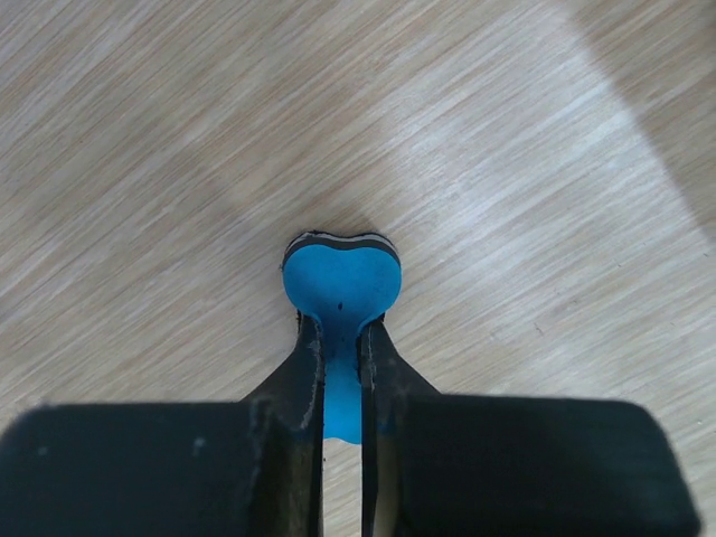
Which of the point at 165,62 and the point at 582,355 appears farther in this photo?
the point at 582,355

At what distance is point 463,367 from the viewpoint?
17.0 centimetres

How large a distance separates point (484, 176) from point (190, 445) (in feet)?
0.428

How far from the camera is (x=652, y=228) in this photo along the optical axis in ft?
0.495

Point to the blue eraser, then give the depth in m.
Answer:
(339, 280), 0.130 m

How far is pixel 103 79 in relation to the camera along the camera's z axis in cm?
13.1

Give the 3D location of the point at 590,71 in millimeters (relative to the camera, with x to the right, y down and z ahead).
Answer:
(70, -61, 132)

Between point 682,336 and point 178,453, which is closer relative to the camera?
point 178,453

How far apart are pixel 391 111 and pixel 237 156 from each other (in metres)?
0.050

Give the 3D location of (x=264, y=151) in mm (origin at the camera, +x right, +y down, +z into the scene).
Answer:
(-30, -38, 139)

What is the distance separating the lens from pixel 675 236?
5.98 inches

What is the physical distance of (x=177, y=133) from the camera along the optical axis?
0.137 metres

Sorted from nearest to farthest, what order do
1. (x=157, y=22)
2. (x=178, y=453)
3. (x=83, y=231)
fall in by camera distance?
(x=178, y=453), (x=157, y=22), (x=83, y=231)

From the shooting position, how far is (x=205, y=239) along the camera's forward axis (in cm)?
15.0

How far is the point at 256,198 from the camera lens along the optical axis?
14.5 cm

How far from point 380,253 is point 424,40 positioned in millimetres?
64

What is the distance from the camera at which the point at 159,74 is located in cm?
13.1

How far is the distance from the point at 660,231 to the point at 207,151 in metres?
0.155
